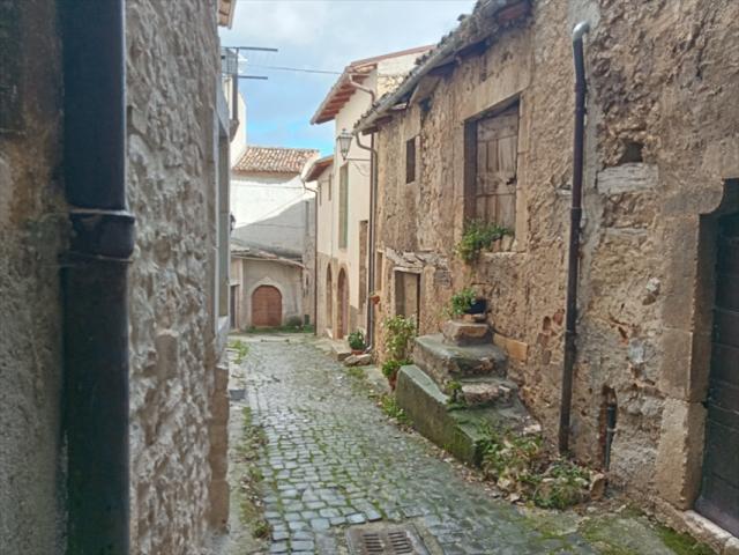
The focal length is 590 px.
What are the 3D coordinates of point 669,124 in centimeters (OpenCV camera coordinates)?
(192, -98, 382)

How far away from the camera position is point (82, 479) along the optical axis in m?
1.42

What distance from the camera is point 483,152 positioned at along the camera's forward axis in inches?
285

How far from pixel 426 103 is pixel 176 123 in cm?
695

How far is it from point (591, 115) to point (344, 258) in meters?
12.6

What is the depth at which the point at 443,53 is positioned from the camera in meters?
7.00

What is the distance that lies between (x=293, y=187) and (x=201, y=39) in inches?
936

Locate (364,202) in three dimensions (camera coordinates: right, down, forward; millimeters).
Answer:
(-125, -1785, 14258)

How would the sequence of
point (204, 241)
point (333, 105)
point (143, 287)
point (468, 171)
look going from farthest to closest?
point (333, 105) > point (468, 171) > point (204, 241) > point (143, 287)

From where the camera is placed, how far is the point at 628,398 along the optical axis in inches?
167

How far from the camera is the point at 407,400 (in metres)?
7.23

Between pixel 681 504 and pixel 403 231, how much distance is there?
712 cm

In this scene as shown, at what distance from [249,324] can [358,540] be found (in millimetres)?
21996

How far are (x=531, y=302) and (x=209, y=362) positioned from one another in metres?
3.28

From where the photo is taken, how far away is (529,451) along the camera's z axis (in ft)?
16.1

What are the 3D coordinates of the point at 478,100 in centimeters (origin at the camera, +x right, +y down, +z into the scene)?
(127, -207, 694)

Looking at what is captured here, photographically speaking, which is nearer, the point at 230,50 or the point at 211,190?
the point at 211,190

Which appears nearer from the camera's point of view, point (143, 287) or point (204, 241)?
point (143, 287)

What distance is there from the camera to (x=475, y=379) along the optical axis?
20.0ft

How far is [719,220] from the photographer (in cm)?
360

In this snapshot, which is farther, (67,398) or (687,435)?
(687,435)

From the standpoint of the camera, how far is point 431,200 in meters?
8.74

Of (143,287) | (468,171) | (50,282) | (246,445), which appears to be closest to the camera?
(50,282)
